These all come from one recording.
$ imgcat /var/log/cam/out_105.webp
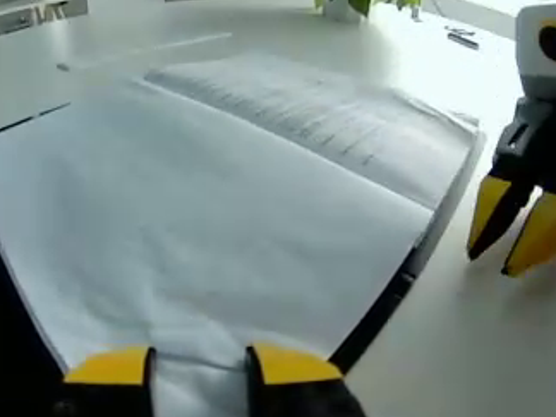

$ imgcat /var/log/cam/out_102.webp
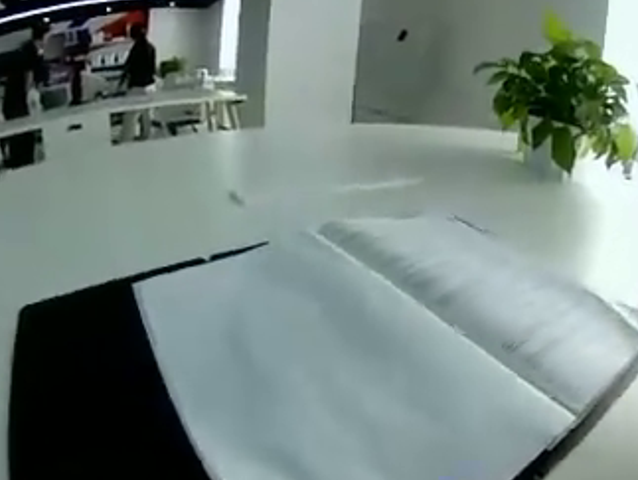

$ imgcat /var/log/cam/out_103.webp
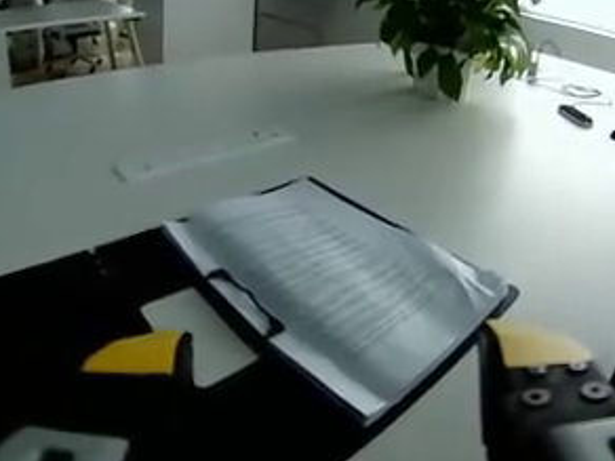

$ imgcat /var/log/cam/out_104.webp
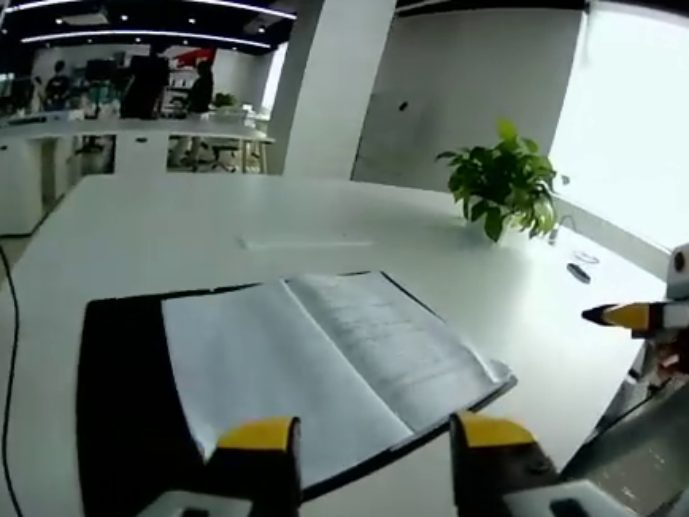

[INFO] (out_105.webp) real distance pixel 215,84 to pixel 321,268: 21.2 centimeters
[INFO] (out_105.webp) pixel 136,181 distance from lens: 20.1 centimeters
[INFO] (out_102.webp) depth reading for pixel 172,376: 23.7 centimeters
